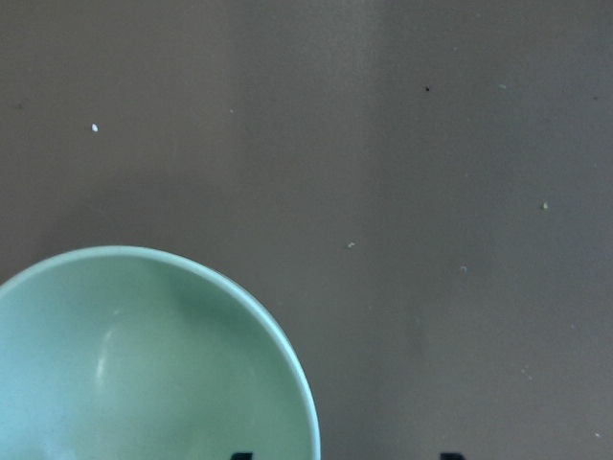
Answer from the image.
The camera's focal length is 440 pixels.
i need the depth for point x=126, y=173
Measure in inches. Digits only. 7.9
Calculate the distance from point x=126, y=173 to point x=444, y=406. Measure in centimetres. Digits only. 17.6
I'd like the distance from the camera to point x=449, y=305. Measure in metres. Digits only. 0.193
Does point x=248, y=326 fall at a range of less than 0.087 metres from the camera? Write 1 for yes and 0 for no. 0
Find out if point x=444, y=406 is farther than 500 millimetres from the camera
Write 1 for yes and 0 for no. 0
